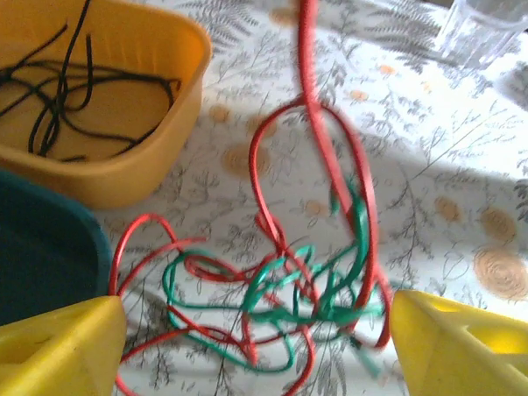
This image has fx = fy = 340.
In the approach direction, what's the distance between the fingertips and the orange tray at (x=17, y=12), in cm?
26.9 centimeters

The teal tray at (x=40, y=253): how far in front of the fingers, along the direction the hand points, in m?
0.106 meters

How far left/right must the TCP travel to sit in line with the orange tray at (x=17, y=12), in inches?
8.3 inches to the left

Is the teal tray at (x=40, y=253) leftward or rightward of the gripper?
left

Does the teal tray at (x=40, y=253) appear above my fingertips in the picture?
yes

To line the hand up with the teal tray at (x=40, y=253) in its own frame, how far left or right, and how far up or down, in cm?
13.7 centimeters to the left and 6.1 centimeters down

